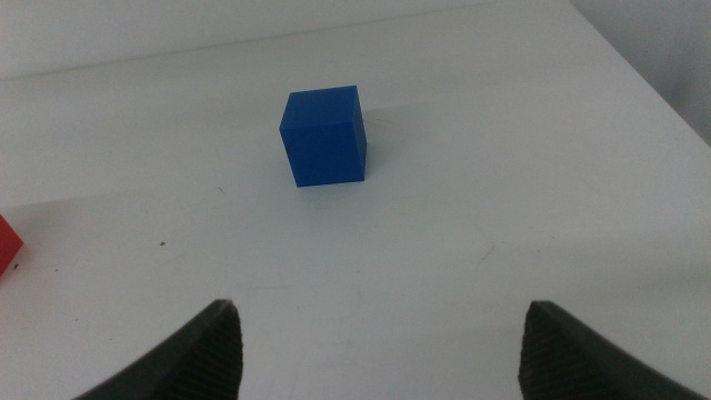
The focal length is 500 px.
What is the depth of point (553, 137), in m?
0.362
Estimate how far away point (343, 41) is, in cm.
57.5
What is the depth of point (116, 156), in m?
0.452
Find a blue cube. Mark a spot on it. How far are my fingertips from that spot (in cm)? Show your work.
Where the fingertips would meet: at (379, 338), depth: about 11.9 cm
Blue cube: at (322, 128), depth: about 33.3 cm
Forward = object depth - fingertip depth = 33.3 - 11.9 = 21.4 cm
Right of the fingertips: about -2.4 cm
Down from the fingertips: about -8.1 cm
Straight-line distance = sqrt(forward^2 + right^2 + down^2) = sqrt(21.4^2 + (-2.4)^2 + (-8.1)^2) = 23.0 cm
